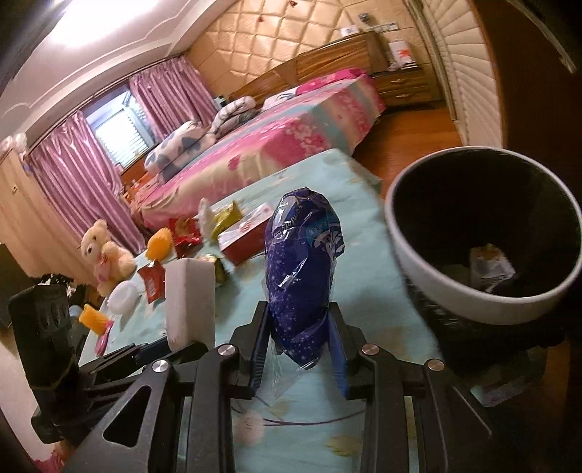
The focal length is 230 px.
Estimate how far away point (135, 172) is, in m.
2.041
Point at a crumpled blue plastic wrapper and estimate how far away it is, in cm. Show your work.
Location: (304, 273)
Endpoints: (265, 277), (333, 278)
Apparent size = sqrt((333 - 265)**2 + (278 - 277)**2) = 68 px
Physical size ~ 3.5 cm
Depth = focal length * physical size / apparent size = 230 * 3.5 / 68 = 11.8 cm
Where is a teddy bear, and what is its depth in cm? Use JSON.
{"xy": [106, 251], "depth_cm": 50.5}
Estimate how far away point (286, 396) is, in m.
0.139
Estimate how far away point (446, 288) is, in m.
0.107
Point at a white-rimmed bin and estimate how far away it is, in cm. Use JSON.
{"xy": [411, 262], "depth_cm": 13.1}
